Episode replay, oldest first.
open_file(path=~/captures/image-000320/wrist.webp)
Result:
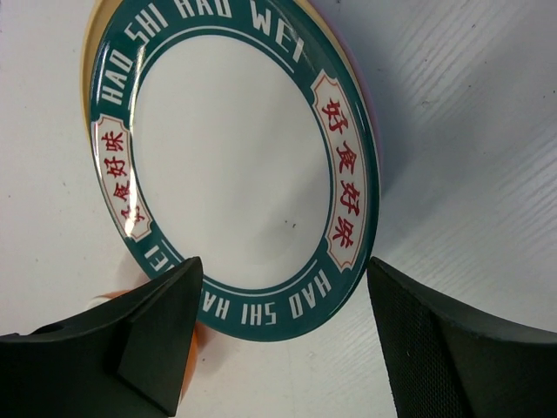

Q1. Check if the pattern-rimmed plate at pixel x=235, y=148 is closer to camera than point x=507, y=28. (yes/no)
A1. No.

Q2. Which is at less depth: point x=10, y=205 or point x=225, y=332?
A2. Point x=225, y=332.

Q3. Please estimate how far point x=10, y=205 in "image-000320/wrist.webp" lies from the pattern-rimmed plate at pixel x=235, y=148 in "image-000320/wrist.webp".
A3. Approximately 14.9 inches.

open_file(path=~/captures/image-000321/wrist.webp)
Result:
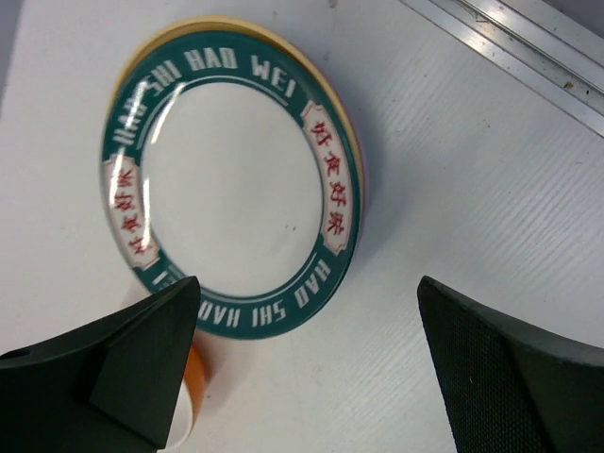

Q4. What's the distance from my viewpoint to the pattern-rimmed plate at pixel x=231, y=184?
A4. Approximately 10.4 inches.

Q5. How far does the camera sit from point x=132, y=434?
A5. Approximately 3.8 inches.

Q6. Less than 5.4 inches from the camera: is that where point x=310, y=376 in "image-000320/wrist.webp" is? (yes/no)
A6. No.

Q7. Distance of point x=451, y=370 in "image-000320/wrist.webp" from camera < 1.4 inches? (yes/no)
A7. No.

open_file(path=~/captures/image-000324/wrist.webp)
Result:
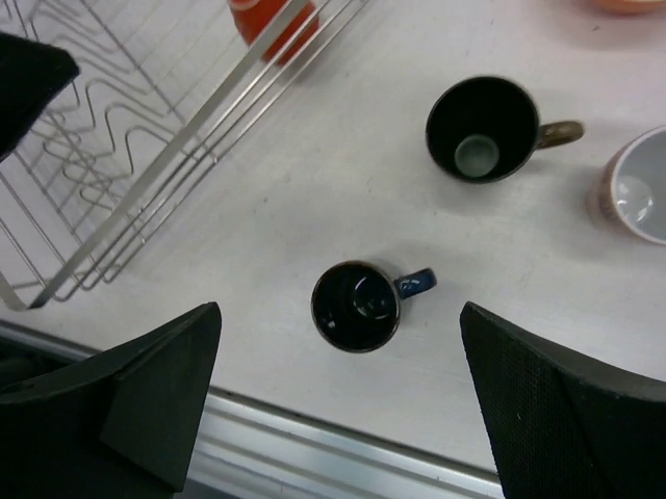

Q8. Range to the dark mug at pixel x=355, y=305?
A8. Approximately 13.6 inches.

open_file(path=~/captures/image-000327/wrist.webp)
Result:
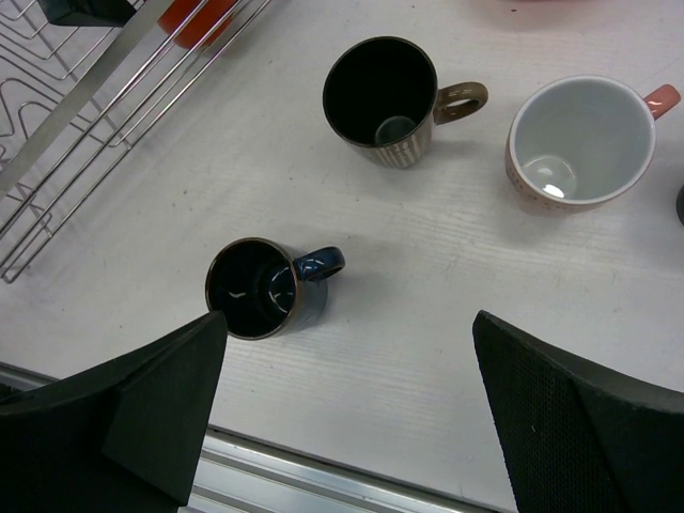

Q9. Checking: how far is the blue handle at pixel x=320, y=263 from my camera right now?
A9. Approximately 10.0 inches.

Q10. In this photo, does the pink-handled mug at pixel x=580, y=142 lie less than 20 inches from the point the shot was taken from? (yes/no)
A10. Yes.

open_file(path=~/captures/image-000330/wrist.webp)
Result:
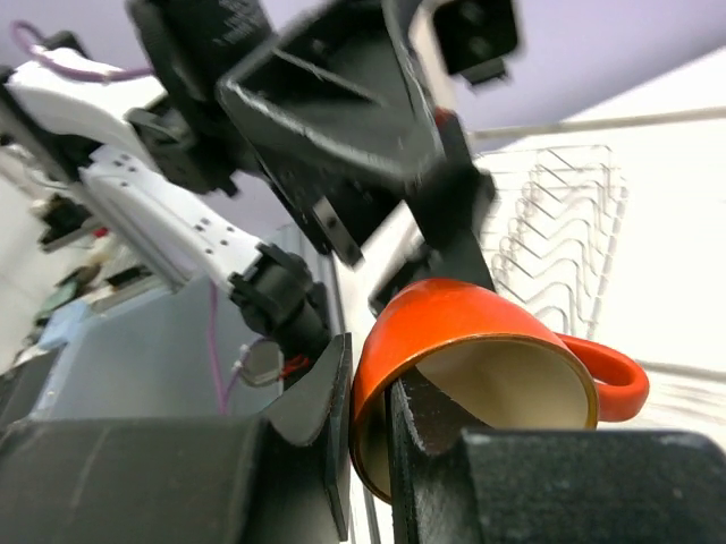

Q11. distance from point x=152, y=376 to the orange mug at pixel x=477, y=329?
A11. Approximately 26.9 inches.

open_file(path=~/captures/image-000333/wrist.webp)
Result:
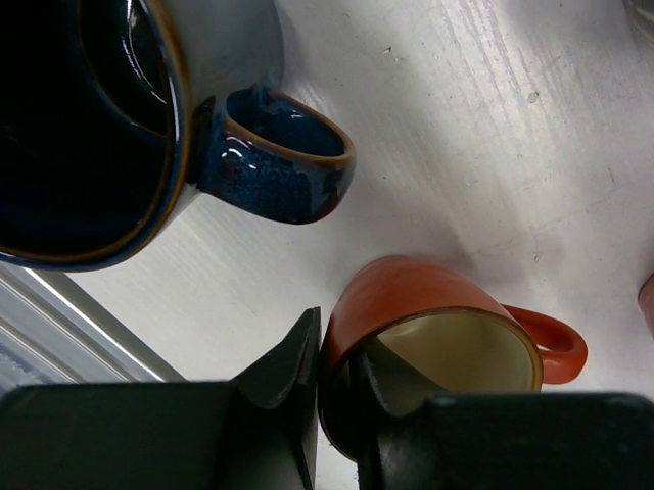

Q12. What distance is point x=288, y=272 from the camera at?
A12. Approximately 6.5 inches.

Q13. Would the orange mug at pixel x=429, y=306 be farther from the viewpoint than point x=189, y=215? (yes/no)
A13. No.

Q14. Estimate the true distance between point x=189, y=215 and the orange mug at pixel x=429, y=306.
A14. Approximately 4.0 inches.

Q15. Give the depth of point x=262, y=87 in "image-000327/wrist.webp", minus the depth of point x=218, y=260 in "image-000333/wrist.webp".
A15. 7.4 inches.

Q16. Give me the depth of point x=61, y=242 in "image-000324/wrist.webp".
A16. Approximately 17.6 inches.

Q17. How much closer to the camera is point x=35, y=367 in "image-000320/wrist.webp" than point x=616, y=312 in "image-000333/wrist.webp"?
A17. 4.2 inches.

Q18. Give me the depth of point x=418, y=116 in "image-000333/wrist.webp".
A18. Approximately 5.0 inches.

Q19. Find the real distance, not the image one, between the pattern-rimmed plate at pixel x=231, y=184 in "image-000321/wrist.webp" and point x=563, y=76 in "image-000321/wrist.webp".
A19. Approximately 8.4 inches.

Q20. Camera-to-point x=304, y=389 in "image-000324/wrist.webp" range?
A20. Approximately 14.7 inches.

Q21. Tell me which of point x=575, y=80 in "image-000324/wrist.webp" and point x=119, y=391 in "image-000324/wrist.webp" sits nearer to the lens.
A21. Point x=119, y=391 in "image-000324/wrist.webp".

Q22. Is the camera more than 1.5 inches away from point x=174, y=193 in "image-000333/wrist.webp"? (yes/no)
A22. Yes.

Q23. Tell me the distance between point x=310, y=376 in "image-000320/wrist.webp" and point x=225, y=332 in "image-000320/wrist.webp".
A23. Approximately 3.9 inches.

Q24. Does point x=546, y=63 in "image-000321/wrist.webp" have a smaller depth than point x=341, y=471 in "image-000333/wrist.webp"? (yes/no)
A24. Yes.

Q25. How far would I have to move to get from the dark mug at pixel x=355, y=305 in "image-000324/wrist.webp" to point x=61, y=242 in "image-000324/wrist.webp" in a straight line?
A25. Approximately 13.5 inches.

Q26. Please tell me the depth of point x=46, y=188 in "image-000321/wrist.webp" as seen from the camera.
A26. Approximately 14.5 inches.

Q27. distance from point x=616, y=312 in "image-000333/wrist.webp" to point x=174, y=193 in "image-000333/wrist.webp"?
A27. Approximately 6.8 inches.

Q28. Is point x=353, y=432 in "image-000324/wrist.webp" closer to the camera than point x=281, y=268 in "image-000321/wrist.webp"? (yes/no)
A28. No.

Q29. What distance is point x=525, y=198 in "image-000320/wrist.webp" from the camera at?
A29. Approximately 6.5 inches.

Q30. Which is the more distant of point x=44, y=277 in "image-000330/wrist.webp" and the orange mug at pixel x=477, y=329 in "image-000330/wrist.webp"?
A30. Point x=44, y=277 in "image-000330/wrist.webp".

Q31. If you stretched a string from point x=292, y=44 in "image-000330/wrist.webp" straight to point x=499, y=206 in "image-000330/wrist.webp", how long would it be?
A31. Approximately 20.6 inches.

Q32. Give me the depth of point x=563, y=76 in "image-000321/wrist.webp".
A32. Approximately 8.0 inches.

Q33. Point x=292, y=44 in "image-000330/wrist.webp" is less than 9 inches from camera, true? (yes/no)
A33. Yes.

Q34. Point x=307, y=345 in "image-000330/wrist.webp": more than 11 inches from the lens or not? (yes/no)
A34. Yes.

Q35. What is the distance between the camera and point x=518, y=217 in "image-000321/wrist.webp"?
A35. Approximately 9.0 inches.

